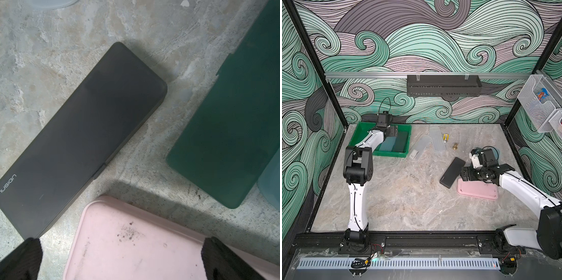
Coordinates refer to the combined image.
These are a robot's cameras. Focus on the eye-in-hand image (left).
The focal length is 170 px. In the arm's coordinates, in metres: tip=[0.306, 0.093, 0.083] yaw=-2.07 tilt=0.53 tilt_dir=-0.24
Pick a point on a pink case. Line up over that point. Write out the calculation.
Pink case: at (134, 257)
Spot straight below the gripper: (126, 215)
Offset right in the image ≈ 0.007 m
Offset up in the image ≈ -0.032 m
Image right, in the arm's axes = (cos(yaw), sin(yaw)) = (cos(-2.07), sin(-2.07)) = (-0.479, -0.878)
Image up, in the arm's axes = (-sin(yaw), cos(yaw)) = (0.878, -0.479)
Move = offset right · image right + offset up · image up = 0.007 · (-0.479, -0.878) + (-0.032) · (0.878, -0.479) = (-0.031, 0.009) m
Goal = tip + move = (0.306, 0.093) + (-0.031, 0.009) = (0.275, 0.102) m
Distance to move = √((-0.031)² + 0.009²) = 0.032 m
Lined up to begin with (within 0.02 m)? 0.032 ≥ 0.02, so no
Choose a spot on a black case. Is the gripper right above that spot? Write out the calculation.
Black case: at (79, 136)
Spot straight below the gripper: (126, 215)
Offset right in the image ≈ -0.048 m
Offset up in the image ≈ 0.066 m
Image right, in the arm's axes = (cos(yaw), sin(yaw)) = (cos(-2.07), sin(-2.07)) = (-0.479, -0.878)
Image up, in the arm's axes = (-sin(yaw), cos(yaw)) = (0.878, -0.479)
Move = offset right · image right + offset up · image up = -0.048 · (-0.479, -0.878) + 0.066 · (0.878, -0.479) = (0.081, 0.011) m
Goal = tip + move = (0.306, 0.093) + (0.081, 0.011) = (0.387, 0.104) m
Distance to move = √(0.081² + 0.011²) = 0.082 m
Lined up (within 0.02 m)? 0.082 ≥ 0.02, so no
